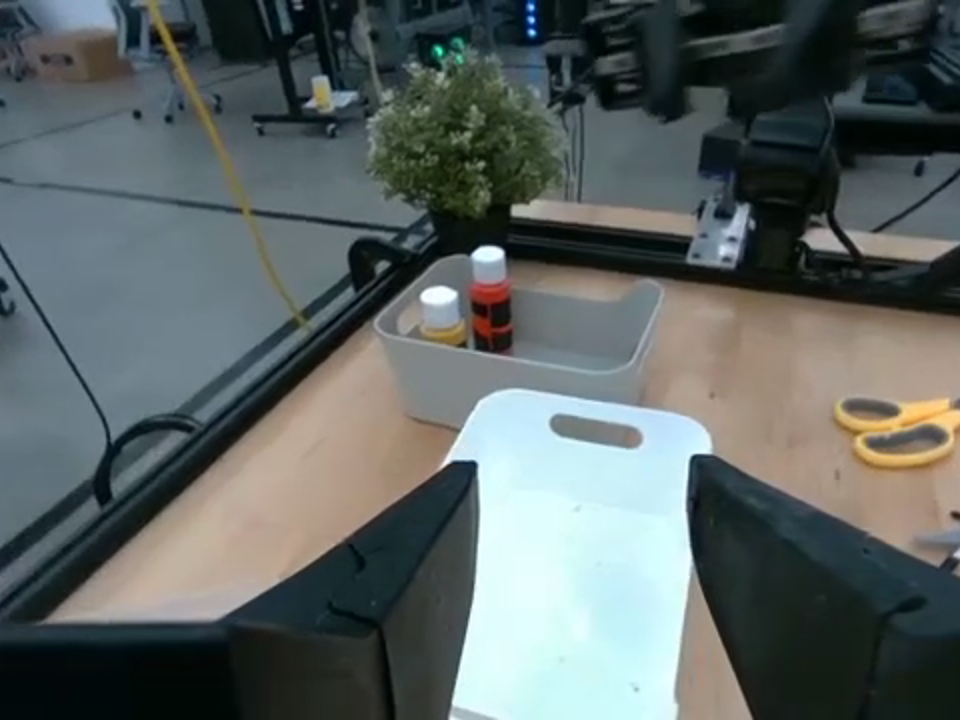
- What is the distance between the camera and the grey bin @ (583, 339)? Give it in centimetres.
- approximately 55.2 cm
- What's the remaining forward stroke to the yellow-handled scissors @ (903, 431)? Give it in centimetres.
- approximately 32.4 cm
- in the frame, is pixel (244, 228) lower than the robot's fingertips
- no
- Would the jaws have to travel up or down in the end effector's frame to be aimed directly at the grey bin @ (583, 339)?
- down
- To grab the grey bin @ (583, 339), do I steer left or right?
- right
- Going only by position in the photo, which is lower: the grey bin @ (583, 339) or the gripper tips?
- the gripper tips
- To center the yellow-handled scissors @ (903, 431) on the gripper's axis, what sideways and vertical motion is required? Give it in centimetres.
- 26.5 cm to the right, 14.6 cm down
